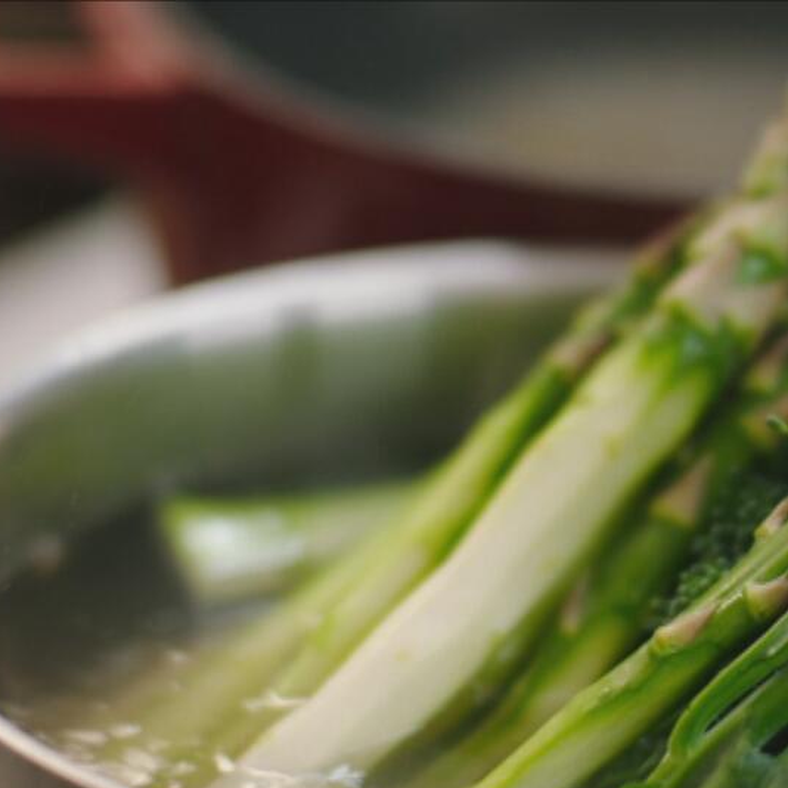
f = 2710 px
Input: How far does the asparagus spear @ (366,570) lie from the point of view of this shot in cm?
Output: approximately 45.5 centimeters
Input: Would you mind estimating how wide the asparagus spear @ (366,570) is in cm?
Output: approximately 1.1 centimeters
